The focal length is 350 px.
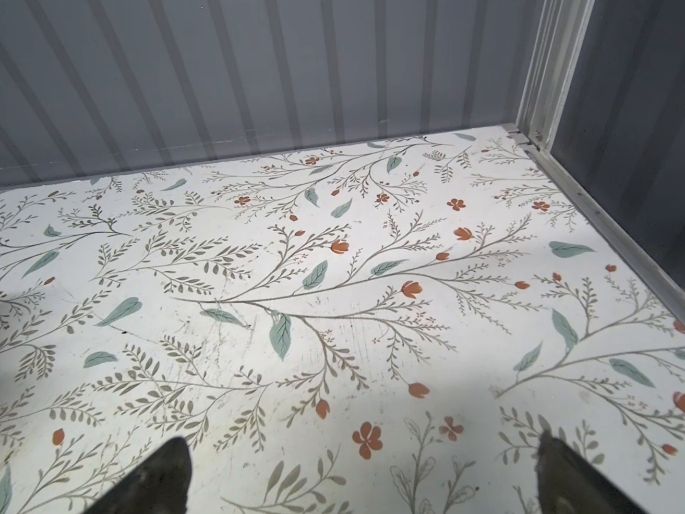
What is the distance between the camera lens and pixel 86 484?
0.20 meters

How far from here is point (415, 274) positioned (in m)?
0.27

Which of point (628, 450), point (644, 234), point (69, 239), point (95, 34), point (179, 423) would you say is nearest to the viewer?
point (628, 450)

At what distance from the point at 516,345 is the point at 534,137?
33.6 cm

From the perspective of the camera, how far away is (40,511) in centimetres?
19.0

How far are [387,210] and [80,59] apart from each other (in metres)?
0.36

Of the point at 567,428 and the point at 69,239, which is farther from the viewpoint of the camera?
the point at 69,239

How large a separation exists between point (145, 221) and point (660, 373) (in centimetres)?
42.5

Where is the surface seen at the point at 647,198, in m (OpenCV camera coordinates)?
(0.283, -0.051, 0.306)

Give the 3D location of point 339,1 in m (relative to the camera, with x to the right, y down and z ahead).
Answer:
(-0.002, -0.250, 0.369)

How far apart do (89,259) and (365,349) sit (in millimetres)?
264

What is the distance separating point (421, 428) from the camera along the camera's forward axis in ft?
0.63

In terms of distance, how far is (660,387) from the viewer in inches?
7.38

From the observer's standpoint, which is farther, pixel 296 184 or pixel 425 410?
pixel 296 184

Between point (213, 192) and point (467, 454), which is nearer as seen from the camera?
point (467, 454)

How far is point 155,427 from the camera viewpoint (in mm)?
213

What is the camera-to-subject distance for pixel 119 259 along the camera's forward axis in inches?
12.76

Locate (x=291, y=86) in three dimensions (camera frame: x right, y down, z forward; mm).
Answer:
(-59, -189, 422)

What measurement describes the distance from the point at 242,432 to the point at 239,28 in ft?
1.22

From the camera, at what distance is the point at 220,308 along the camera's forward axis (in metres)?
0.27

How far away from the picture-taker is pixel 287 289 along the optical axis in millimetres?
275

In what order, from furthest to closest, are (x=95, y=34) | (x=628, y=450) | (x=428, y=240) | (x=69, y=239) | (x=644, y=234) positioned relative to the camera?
(x=95, y=34), (x=69, y=239), (x=644, y=234), (x=428, y=240), (x=628, y=450)

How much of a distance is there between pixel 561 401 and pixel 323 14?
39.4cm
